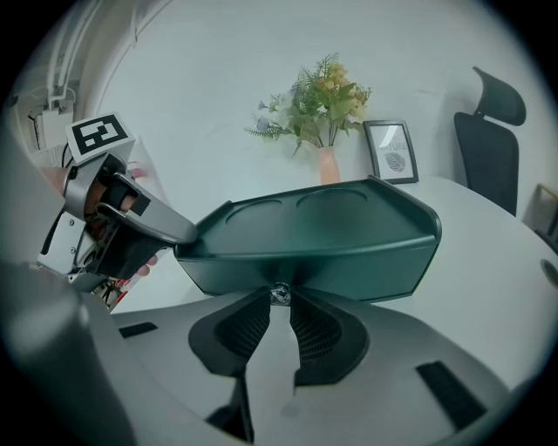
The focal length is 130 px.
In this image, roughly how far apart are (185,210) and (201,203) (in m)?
0.157

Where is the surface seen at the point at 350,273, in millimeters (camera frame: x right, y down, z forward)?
(51, 36, 84)

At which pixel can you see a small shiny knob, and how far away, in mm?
[280, 293], 103 mm

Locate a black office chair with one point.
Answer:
(488,140)

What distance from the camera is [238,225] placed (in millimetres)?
151

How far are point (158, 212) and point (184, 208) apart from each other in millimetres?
688

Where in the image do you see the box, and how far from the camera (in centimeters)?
(323, 244), 8.7 centimeters

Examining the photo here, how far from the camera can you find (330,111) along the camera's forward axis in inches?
8.54

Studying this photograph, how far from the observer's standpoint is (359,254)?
75mm

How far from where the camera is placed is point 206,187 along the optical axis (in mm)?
545

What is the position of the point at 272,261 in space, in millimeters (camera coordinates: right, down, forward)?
(-5, 28, 91)

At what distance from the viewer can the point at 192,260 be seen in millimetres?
115

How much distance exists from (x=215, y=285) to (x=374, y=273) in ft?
0.511

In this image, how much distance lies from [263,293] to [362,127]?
48.4 centimetres

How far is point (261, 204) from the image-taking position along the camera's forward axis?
0.188 meters

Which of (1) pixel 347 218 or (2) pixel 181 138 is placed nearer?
(1) pixel 347 218

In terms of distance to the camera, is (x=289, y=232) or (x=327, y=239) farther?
(x=289, y=232)

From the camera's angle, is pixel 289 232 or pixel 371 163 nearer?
pixel 289 232

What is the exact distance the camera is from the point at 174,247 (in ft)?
0.399

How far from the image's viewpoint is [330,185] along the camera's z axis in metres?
0.180
